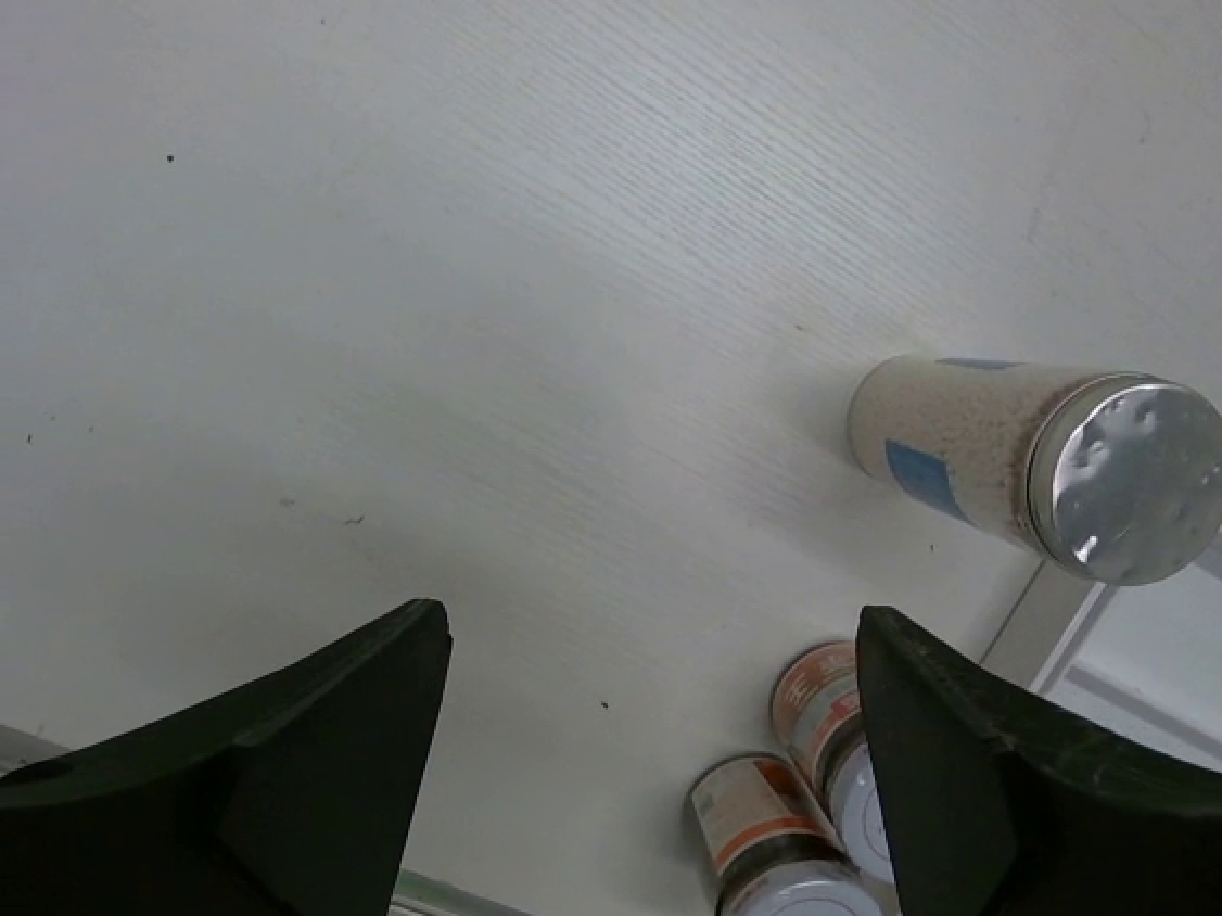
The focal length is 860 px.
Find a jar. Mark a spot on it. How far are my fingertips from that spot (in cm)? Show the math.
Where the fingertips would meet: pixel (647, 623), depth ≈ 14.9 cm
Jar: pixel (1101, 469), depth ≈ 22.6 cm
Ahead = object depth - fingertip depth = 22.6 - 14.9 = 7.7 cm
Right of the fingertips ≈ 11.8 cm
Down from the fingertips ≈ -3.2 cm
Total distance = √(ahead² + right² + down²) = √(7.7² + 11.8² + (-3.2)²) = 14.4 cm
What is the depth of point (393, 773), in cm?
12.3
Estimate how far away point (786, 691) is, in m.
0.378
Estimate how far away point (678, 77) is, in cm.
32.4
